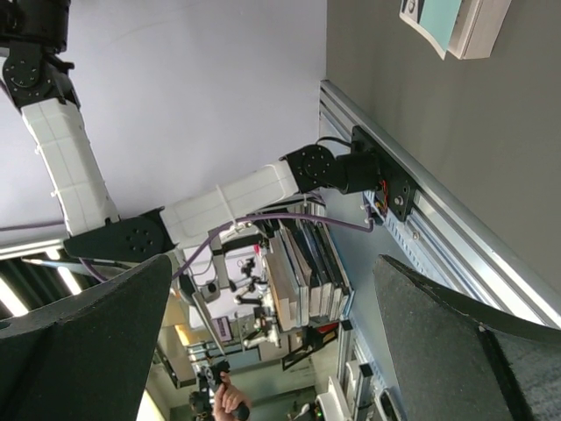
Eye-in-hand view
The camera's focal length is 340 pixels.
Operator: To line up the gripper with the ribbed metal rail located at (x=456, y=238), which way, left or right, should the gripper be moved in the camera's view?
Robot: right
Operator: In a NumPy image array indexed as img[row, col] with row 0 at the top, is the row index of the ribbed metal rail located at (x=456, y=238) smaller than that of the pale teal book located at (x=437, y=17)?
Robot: no
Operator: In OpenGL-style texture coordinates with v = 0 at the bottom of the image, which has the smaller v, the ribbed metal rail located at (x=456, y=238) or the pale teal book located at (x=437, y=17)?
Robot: the ribbed metal rail
